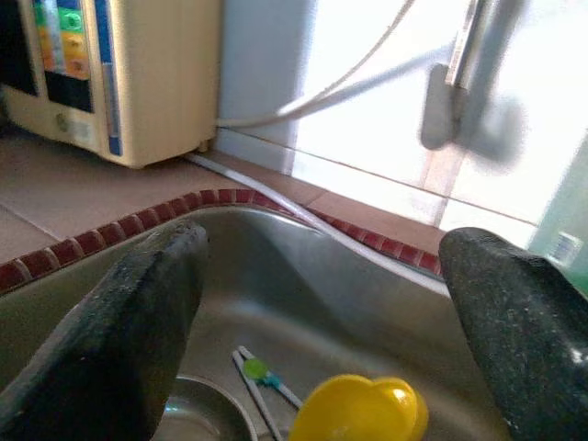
Which object lies further away from the lens, the spot at pixel (213, 407) or the spot at pixel (299, 192)? spot at pixel (299, 192)
Judging from the image, how far is the spot at pixel (213, 407) from the spot at pixel (79, 149)? Answer in cm. Just the number. 33.7
Quick sanity check: the spot at pixel (351, 357) more than 20cm out from the camera? Reply YES or NO. YES
Which has more distance from the camera: the spot at pixel (360, 100) or the spot at pixel (111, 74)? spot at pixel (360, 100)
Camera-to-spot at pixel (79, 149) range? Answer in cm. Just the number. 44.5
How far does the camera sit from the spot at pixel (291, 294)? Answer in cm. Just the number. 41.5
How long would a straight line from the spot at pixel (299, 192) to the spot at pixel (360, 100) be? Answer in cm. Just the number. 12.3
